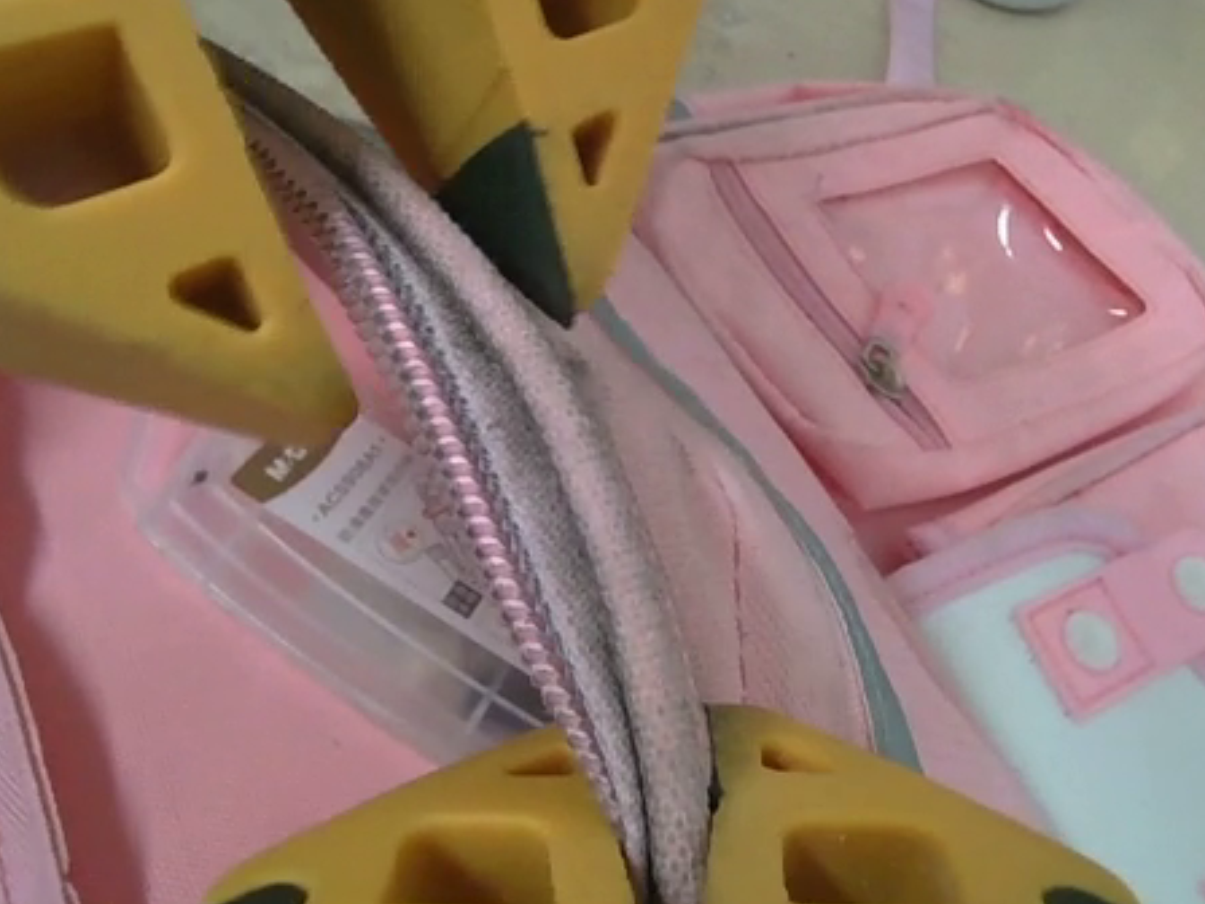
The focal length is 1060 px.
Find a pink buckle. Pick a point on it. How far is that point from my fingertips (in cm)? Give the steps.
Where the fingertips would meet: pixel (676, 760), depth: about 9.4 cm
Pink buckle: pixel (1155, 606), depth: about 23.3 cm
Ahead = object depth - fingertip depth = 23.3 - 9.4 = 13.9 cm
Right of the fingertips: about 10.7 cm
Down from the fingertips: about 1.7 cm
Straight-line distance = sqrt(ahead^2 + right^2 + down^2) = sqrt(13.9^2 + 10.7^2 + 1.7^2) = 17.6 cm
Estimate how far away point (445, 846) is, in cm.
7.1
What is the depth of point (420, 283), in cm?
8.0
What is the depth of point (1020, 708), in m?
0.209
